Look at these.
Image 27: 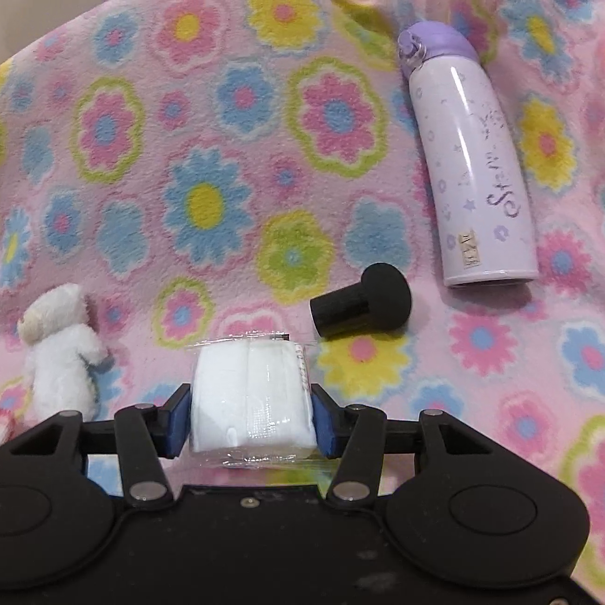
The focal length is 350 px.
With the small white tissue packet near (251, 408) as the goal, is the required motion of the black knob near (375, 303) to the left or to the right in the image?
Left
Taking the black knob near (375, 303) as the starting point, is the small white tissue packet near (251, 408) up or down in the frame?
Down
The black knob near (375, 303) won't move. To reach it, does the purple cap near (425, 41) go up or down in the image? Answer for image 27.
Down
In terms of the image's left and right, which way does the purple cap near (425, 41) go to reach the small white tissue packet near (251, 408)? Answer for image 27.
Left
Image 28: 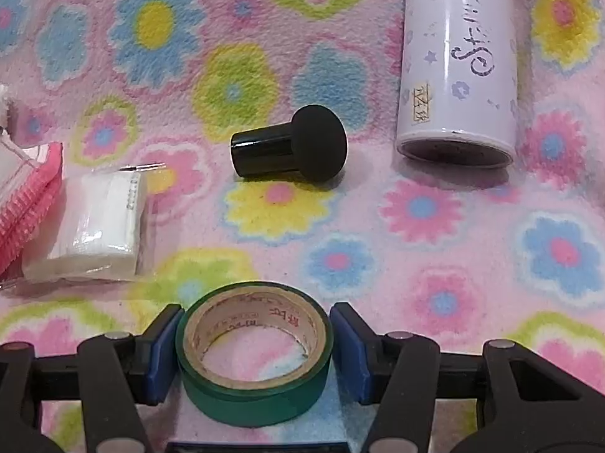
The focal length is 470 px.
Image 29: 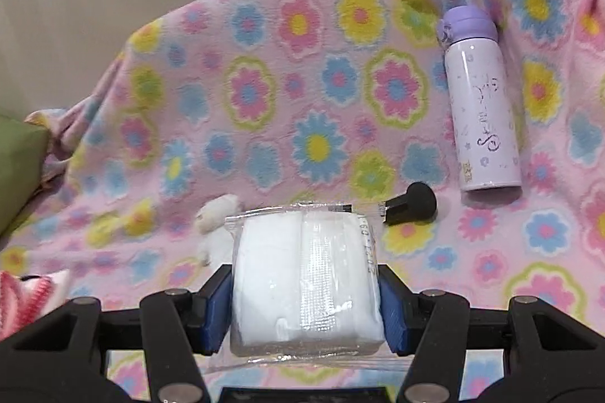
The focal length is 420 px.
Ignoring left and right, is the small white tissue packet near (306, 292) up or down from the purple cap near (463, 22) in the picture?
Down
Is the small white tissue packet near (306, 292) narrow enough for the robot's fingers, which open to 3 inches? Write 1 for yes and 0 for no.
1
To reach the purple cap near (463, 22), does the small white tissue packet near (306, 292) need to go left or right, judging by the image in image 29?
Right
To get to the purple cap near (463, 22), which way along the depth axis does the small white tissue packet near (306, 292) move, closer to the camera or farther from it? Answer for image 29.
Farther
